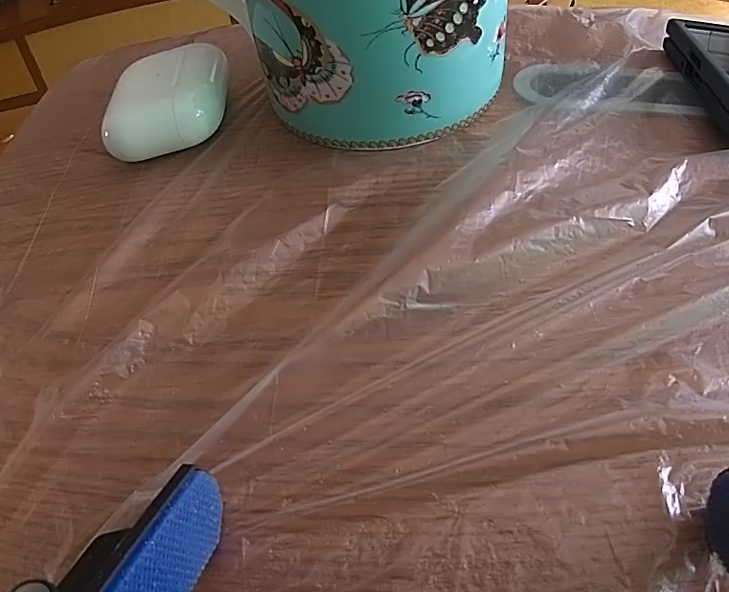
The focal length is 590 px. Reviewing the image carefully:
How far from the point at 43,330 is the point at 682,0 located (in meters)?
1.153

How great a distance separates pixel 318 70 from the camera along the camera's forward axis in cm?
15.5

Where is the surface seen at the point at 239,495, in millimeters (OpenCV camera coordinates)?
(-26, 40, 114)

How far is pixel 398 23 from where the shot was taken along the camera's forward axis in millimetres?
140

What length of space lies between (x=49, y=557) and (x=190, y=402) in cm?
5.1

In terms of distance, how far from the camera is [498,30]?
16.1 centimetres

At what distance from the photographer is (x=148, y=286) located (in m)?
0.152

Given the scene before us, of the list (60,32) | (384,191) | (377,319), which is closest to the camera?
(377,319)

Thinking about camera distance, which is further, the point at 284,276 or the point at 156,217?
the point at 156,217

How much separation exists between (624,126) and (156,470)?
0.534ft

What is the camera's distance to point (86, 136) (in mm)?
204

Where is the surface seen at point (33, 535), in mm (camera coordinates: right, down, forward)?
(-79, 53, 113)

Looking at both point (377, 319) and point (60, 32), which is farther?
point (60, 32)

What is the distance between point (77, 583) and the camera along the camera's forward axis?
7.1 centimetres

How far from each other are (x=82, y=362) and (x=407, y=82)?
11.4cm

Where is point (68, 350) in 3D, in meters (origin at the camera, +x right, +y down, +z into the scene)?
(-0.080, 0.013, 0.143)

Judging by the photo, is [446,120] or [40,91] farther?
[40,91]

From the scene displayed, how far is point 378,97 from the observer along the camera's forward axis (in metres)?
0.158

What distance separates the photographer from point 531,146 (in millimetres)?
165

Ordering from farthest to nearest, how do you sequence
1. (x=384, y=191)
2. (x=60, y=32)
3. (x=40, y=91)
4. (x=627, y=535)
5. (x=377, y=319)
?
(x=40, y=91) > (x=60, y=32) > (x=384, y=191) > (x=377, y=319) > (x=627, y=535)

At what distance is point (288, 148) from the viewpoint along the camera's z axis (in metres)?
0.177

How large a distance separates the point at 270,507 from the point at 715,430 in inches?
3.71
